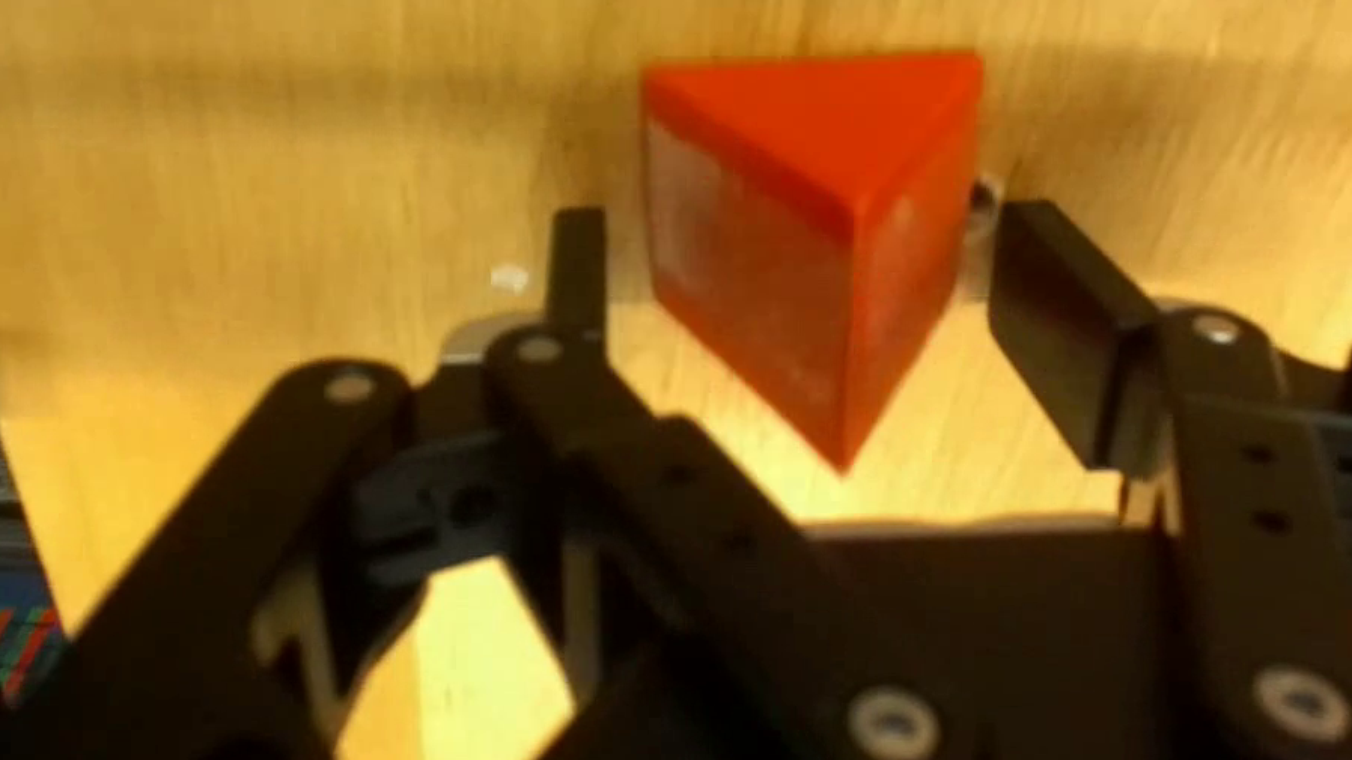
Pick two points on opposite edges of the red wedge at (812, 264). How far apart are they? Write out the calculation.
Real span ≈ 4.3 cm
Edge pixels: (652, 270), (961, 260)
Span in the image = √((961 − 652)² + (270 − 260)²) = 309 px
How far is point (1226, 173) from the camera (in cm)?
15.3
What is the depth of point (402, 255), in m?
0.17
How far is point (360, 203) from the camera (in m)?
0.16
